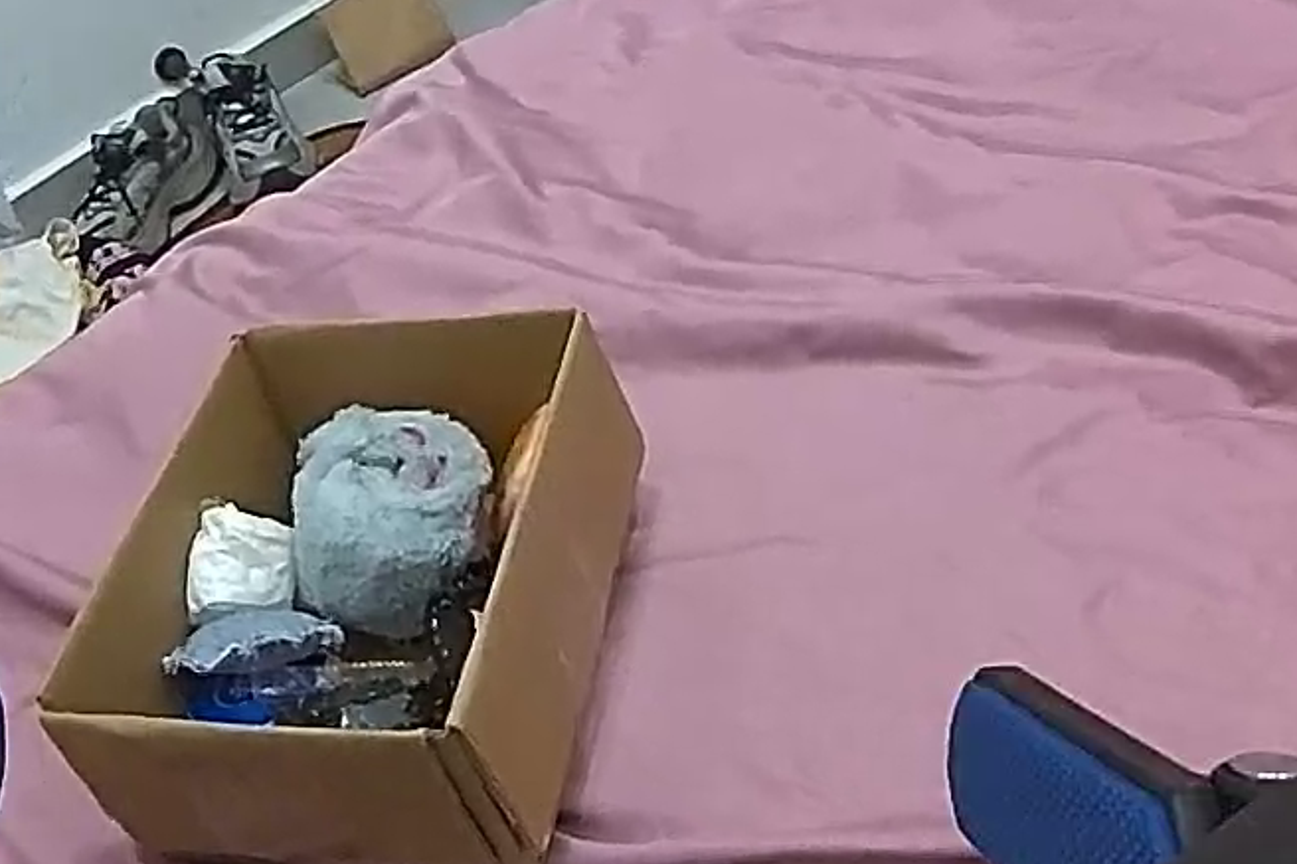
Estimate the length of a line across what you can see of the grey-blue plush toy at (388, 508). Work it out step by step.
Actual span: about 8.5 cm
Edges: (371, 632), (402, 411)
Span in pixels = sqrt((402 - 371)^2 + (632 - 411)^2) = 223 px
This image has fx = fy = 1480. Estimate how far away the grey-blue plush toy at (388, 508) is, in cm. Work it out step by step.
Distance from the camera = focal length * actual span / span in pixels = 1480 * 8.5 / 223 = 56.4 cm
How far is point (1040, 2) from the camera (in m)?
0.76
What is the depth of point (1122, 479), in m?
0.51
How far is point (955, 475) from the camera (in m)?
0.53
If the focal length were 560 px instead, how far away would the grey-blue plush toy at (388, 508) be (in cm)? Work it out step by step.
Distance from the camera = focal length * actual span / span in pixels = 560 * 8.5 / 223 = 21.3 cm
